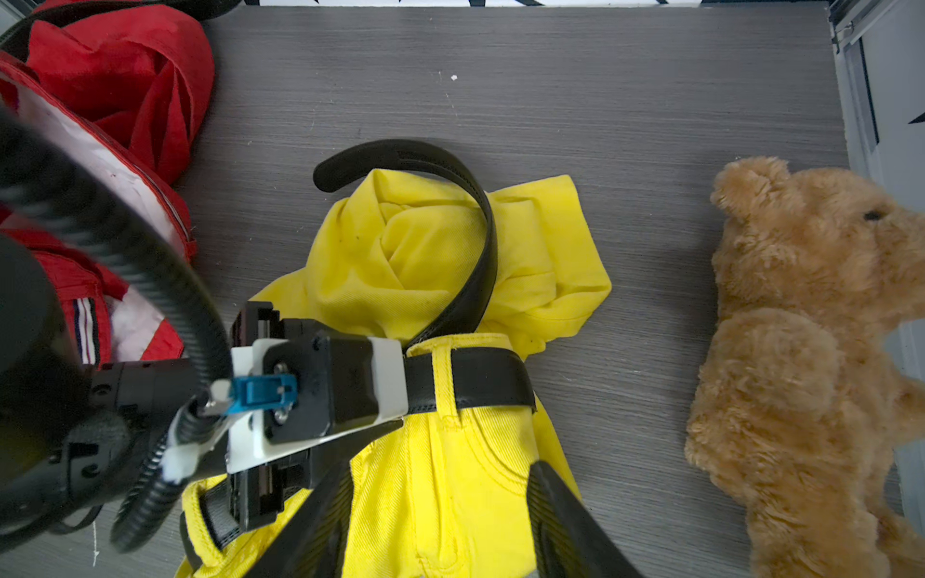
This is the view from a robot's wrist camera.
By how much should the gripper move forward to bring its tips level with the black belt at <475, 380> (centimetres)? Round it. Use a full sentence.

In the pointing direction, the distance still to close between the jaws and the black belt at <475, 380> is 8 centimetres.

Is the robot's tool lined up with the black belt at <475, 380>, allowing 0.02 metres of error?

no

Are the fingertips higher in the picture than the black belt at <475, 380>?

No.

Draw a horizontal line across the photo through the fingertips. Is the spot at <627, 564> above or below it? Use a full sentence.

The spot at <627, 564> appears below the fingertips in the photo.

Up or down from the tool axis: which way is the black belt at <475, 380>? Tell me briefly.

Move down.

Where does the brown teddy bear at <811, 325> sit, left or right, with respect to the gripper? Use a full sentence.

The brown teddy bear at <811, 325> lies to the gripper's right.

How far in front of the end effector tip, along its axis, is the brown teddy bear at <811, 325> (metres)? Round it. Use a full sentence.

The approach depth from the fingertips to the brown teddy bear at <811, 325> is about 0.10 metres.

